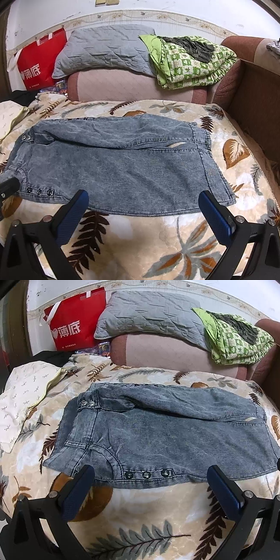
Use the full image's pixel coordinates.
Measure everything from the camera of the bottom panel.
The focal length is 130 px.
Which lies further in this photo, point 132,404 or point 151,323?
point 151,323

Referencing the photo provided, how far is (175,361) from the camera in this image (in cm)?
61.0

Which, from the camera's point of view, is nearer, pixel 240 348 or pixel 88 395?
pixel 88 395

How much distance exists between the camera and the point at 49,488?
0.187 meters

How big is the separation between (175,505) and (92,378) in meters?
0.521

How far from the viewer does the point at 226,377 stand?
0.589m

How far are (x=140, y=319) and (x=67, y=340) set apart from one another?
40.0 centimetres

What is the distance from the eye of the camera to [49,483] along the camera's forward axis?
19.3 centimetres

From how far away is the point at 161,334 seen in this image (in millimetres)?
569

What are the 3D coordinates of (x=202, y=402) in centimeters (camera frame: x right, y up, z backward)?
(19.9, 6.0, -38.6)

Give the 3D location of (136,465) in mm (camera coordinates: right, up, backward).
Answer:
(-7, -81, -224)

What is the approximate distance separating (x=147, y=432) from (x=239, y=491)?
0.787ft

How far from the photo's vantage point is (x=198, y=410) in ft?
1.071

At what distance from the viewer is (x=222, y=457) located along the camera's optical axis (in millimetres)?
243

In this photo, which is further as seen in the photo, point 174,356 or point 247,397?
point 174,356

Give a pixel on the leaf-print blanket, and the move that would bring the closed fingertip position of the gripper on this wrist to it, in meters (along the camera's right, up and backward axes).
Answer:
(151,513), offset (0.005, -0.105, -0.045)

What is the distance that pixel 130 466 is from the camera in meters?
0.220

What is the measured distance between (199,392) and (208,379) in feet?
0.609
